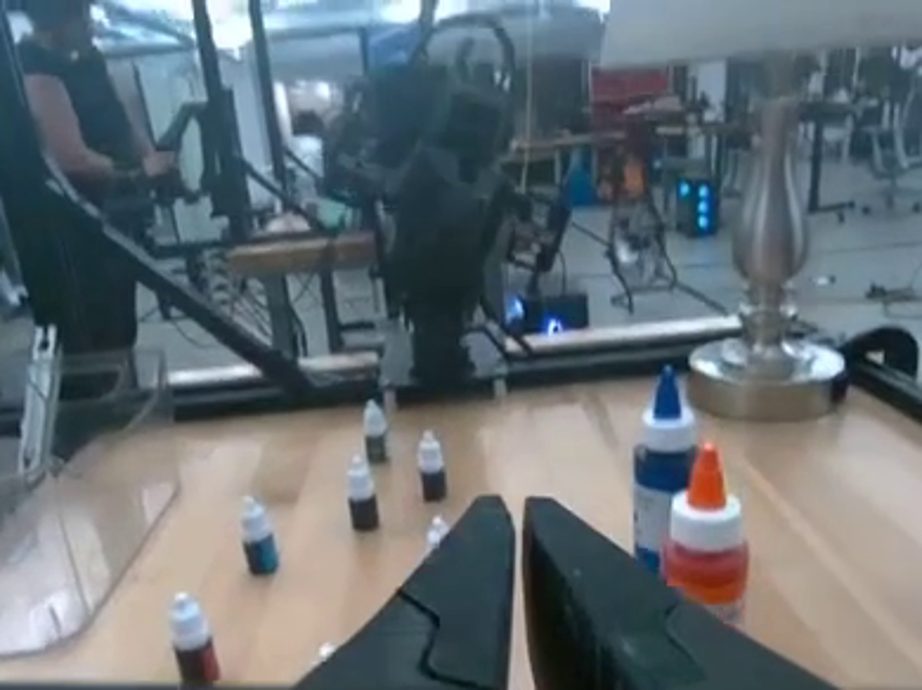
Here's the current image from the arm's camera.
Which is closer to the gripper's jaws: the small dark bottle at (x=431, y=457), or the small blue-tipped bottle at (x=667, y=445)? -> small blue-tipped bottle
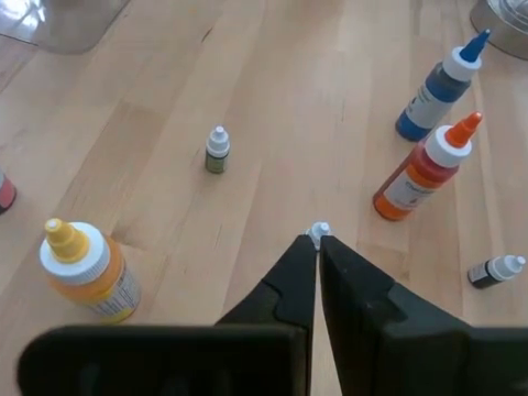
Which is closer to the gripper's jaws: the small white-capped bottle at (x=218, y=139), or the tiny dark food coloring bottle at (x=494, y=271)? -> small white-capped bottle
